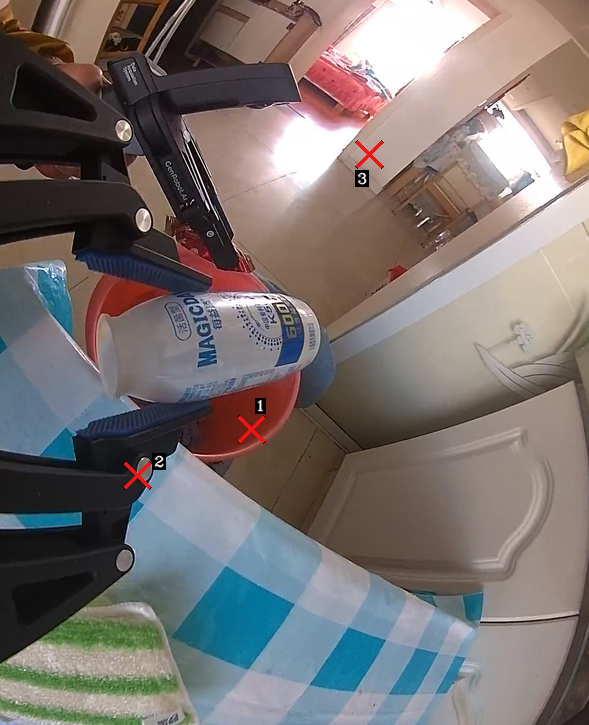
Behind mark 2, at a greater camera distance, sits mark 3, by 75.1 in.
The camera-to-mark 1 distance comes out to 11.9 in.
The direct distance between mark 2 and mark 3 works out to 101.7 in.
